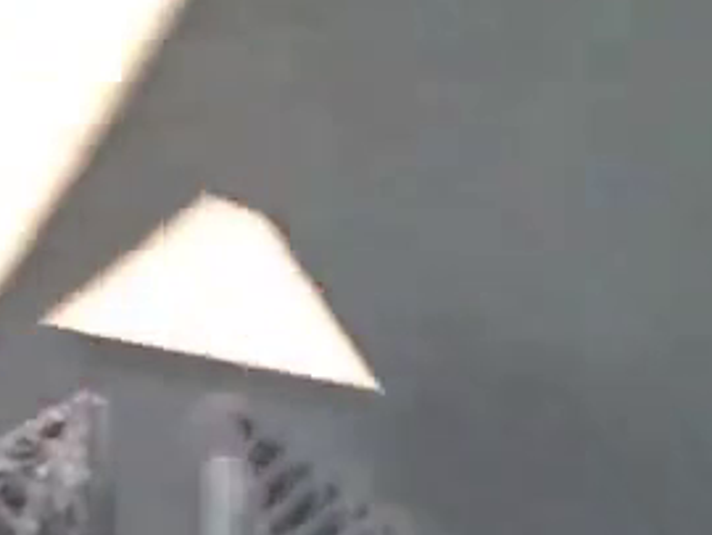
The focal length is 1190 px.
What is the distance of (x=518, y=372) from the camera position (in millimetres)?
214

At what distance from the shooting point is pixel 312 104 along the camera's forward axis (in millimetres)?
201

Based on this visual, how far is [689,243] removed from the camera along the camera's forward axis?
8.67 inches

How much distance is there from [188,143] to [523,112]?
0.189 ft

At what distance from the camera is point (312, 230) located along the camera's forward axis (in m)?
0.203

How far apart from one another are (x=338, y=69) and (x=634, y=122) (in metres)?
0.053

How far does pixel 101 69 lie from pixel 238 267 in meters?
0.038

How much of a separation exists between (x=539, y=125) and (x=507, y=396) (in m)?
0.047

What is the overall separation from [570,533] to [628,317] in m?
0.040

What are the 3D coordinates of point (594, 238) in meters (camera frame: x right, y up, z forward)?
(0.041, 0.005, 0.215)

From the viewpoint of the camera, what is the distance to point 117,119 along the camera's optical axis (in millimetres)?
192

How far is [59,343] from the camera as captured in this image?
193 millimetres

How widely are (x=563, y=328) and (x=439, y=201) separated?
32 mm

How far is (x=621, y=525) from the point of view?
222 millimetres

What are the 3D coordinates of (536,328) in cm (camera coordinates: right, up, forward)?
(3.1, -1.1, 21.4)

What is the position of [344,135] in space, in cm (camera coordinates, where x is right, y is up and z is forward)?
(-0.2, 2.2, 20.2)

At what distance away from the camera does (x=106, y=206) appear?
0.633 ft

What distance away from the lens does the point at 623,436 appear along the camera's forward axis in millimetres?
221
